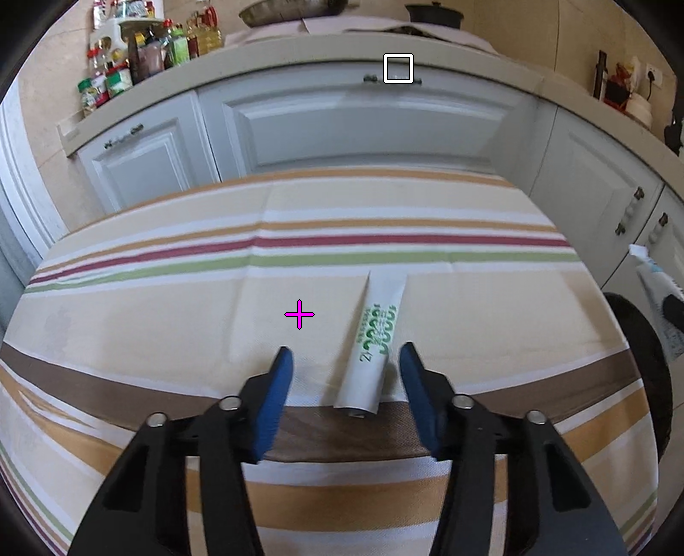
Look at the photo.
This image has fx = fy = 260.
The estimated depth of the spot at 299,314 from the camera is 0.149 m.
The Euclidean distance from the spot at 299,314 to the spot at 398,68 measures 0.520 m.
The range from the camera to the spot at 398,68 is 0.378 m.
